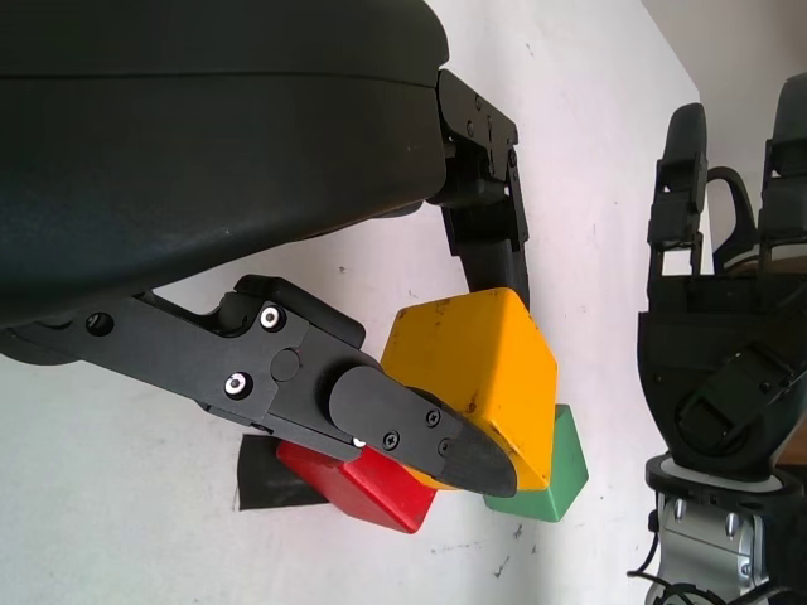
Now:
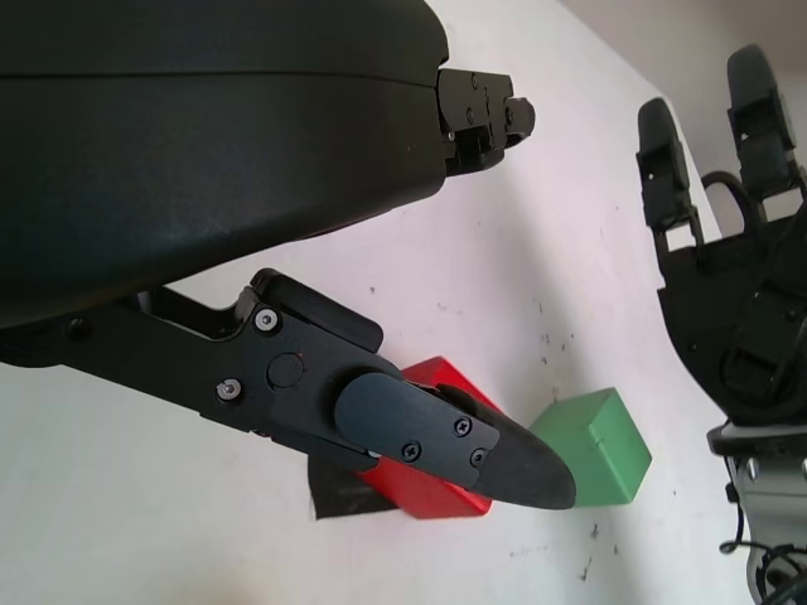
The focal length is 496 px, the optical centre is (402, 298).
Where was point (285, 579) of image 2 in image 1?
[198, 568]
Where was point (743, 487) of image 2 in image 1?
[665, 522]
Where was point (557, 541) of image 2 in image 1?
[480, 540]
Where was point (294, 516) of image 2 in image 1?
[218, 506]
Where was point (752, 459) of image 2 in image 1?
[681, 500]
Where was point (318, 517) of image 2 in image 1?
[241, 508]
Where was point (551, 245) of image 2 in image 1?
[541, 237]
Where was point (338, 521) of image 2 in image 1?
[263, 512]
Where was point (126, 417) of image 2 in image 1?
[43, 393]
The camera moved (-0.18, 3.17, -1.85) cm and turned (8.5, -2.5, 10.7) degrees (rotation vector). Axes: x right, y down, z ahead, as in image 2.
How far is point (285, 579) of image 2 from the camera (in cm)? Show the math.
Match in image 1: (198, 568)
Lens distortion: small
Corrected for the turn = (198, 568) rotated by (-8.5, 2.5, -10.7) degrees = (268, 703)
Parallax in y = 703 − 579 = 124 px
Pixels from centre = 703 − 298 = 405 px
Depth = (focal length × move down − pixels from centre × move ahead) / parallax = (496 × 3.17 − 405 × (-1.85)) / 124 = (1572.32 − (-749.25)) / 124 = 2321.57 / 124 = 18.7 cm
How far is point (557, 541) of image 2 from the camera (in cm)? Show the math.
Match in image 1: (480, 540)
Lens distortion: small
Corrected for the turn = (480, 540) rotated by (-8.5, 2.5, -10.7) degrees = (566, 618)
Parallax in y = 618 − 541 = 77 px
Pixels from centre = 618 − 298 = 320 px
Depth = (focal length × move down − pixels from centre × move ahead) / parallax = (496 × 3.17 − 320 × (-1.85)) / 77 = (1572.32 − (-592)) / 77 = 2164.32 / 77 = 28.1 cm
